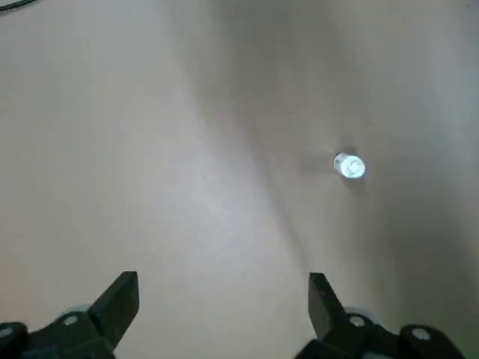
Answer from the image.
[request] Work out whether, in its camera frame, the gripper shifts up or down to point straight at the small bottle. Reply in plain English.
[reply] Aiming the end effector at the small bottle requires, in the camera image, a move up.
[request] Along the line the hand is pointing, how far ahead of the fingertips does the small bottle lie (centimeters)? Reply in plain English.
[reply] Projected onto the approach axis, the distance from the fingertips to the small bottle comes to 28.8 cm.
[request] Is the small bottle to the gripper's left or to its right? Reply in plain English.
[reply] Measured against the claw, the small bottle lies right.
